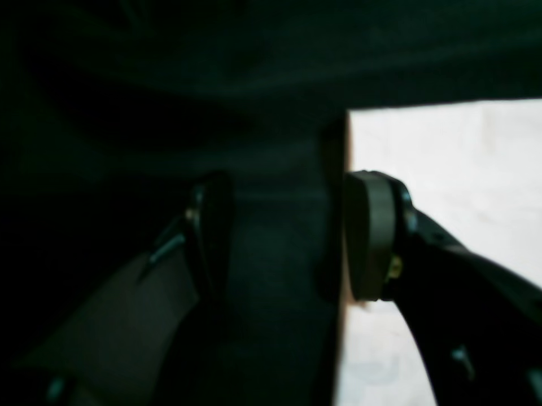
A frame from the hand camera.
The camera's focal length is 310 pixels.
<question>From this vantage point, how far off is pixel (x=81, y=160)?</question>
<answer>The depth is 22.0 cm.</answer>
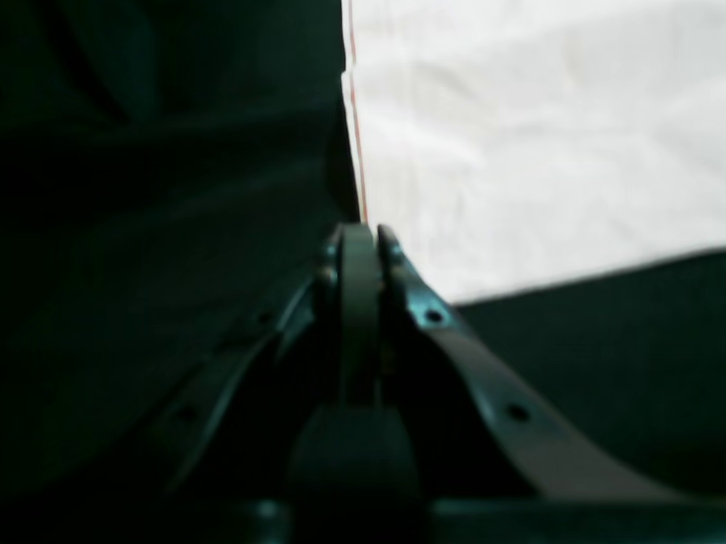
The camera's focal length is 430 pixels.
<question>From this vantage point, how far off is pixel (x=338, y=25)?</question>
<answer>The depth is 24.7 cm.</answer>
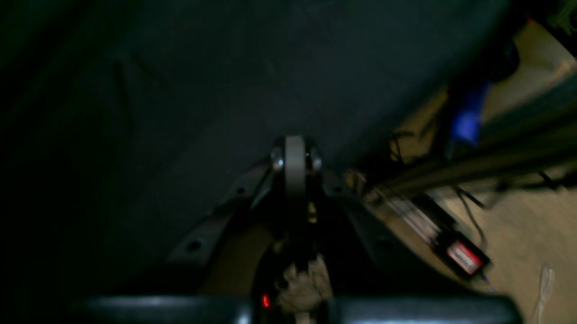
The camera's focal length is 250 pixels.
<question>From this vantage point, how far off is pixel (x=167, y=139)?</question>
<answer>The depth is 17.5 cm.</answer>
